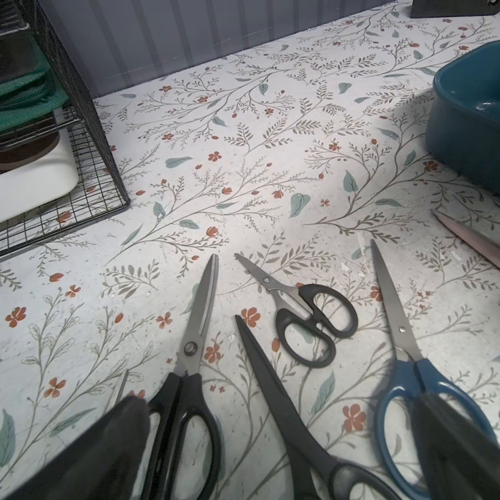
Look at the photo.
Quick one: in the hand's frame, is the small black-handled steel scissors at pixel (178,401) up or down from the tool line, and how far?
Shift 78mm down.
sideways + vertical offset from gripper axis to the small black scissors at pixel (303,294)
The gripper should go 21mm right and 44mm down.
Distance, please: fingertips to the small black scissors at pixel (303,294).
About 132mm straight-line.
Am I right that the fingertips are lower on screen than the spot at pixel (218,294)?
Yes.
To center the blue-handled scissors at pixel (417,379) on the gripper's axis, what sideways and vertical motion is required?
It's 89mm right and 61mm down.
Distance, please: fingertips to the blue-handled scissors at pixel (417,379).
About 124mm straight-line.
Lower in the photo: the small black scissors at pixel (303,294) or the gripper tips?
The gripper tips are lower in the photo.
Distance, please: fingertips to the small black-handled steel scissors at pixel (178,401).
About 118mm straight-line.
